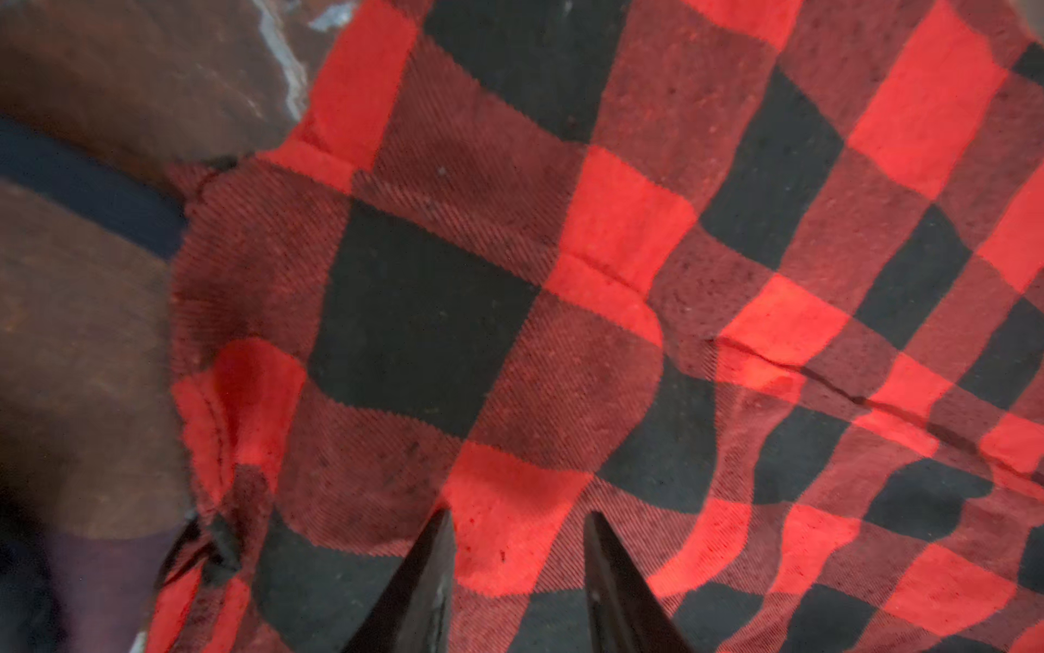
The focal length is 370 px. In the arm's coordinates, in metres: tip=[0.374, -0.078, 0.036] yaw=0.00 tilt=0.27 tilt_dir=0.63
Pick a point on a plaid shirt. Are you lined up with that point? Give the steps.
Plaid shirt: at (625, 259)
Where the gripper would land: (508, 504)
Error right in the picture ~ 0.033 m
Error up in the picture ~ 0.062 m
Picture right, in the arm's axes = (cos(yaw), sin(yaw)) = (cos(0.00), sin(0.00)) = (1.000, 0.000)
Picture up, in the arm's axes = (-sin(yaw), cos(yaw)) = (0.000, 1.000)
Move = error right * picture right + error up * picture up = 0.033 * (1.000, 0.000) + 0.062 * (0.000, 1.000) = (0.033, 0.062) m
Target = tip + move = (0.374, -0.078) + (0.033, 0.062) = (0.407, -0.016) m
Length of the move = sqrt(0.033**2 + 0.062**2) = 0.070 m
Lined up (within 0.02 m)? 0.070 >= 0.02, so no
